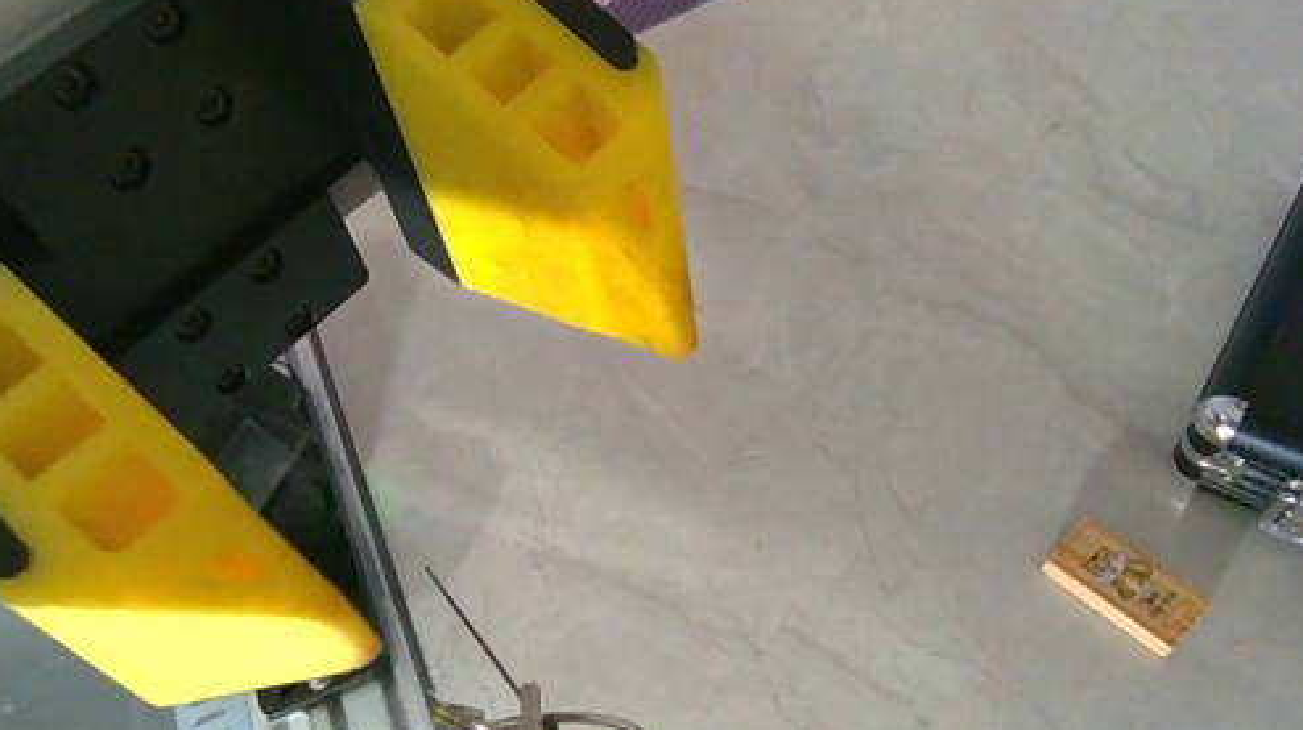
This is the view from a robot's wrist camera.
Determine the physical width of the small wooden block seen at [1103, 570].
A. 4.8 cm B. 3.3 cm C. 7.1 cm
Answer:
B
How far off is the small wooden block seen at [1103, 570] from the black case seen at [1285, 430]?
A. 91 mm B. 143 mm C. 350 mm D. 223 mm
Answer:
A
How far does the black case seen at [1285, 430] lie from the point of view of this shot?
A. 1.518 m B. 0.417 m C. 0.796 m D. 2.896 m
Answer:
B
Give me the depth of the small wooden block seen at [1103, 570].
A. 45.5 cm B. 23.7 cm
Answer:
A
